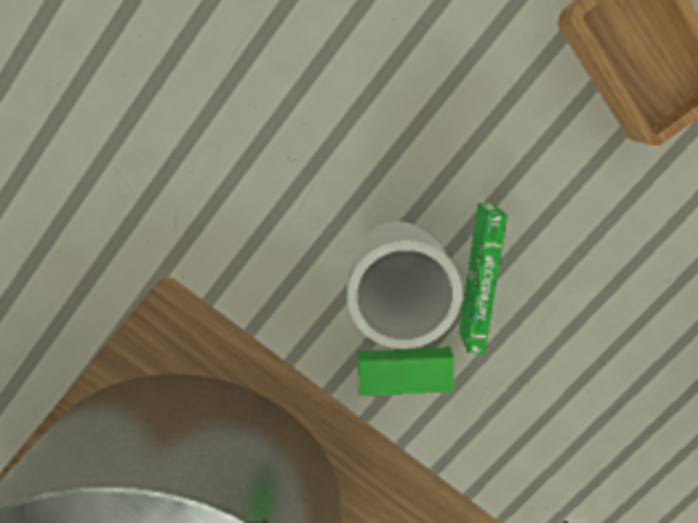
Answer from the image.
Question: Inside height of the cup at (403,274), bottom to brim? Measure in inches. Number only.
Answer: 2.8

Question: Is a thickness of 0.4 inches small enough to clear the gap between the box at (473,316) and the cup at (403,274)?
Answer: Yes.

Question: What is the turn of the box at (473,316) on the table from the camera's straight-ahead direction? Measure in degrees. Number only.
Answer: 3

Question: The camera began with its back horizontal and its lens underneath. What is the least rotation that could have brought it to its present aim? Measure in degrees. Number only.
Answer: 17

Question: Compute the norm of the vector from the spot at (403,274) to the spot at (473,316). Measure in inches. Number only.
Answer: 1.9

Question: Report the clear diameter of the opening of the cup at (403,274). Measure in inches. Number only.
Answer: 1.7

